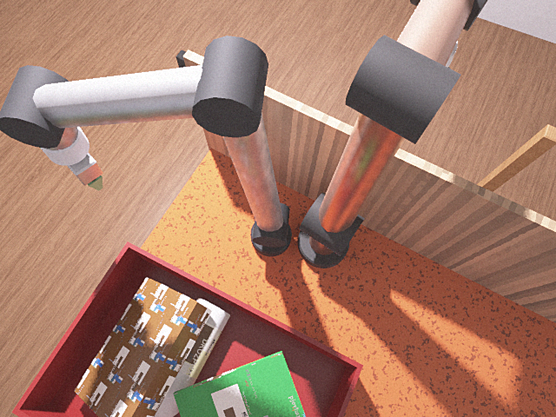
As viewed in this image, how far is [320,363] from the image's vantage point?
93.5 cm

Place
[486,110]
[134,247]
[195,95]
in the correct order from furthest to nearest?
1. [486,110]
2. [134,247]
3. [195,95]

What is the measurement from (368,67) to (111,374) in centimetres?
79.0

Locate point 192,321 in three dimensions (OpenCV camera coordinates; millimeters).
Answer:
(-182, 240, 829)

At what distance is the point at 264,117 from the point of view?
0.85m

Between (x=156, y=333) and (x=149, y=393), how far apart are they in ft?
0.39

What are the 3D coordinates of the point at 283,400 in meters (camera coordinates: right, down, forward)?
(0.012, 0.398, 0.809)

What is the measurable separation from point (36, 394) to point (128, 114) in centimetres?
67.5

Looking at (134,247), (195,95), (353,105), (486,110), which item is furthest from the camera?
(486,110)

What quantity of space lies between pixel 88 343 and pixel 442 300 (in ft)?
2.91

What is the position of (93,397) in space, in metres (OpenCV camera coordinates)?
(-0.390, 0.400, 0.823)

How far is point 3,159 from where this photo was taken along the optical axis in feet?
6.88

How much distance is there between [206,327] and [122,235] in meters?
1.25

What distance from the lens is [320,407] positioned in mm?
900

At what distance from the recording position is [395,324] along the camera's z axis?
3.201 ft

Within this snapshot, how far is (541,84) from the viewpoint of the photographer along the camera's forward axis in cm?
236.5

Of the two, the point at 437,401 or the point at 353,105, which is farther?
the point at 437,401

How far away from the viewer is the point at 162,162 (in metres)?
2.11

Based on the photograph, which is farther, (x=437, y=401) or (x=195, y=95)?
(x=437, y=401)

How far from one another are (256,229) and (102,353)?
446 millimetres

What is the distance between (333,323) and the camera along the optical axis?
0.97 meters

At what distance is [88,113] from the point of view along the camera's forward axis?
1.731 ft

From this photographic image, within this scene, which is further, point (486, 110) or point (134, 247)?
point (486, 110)
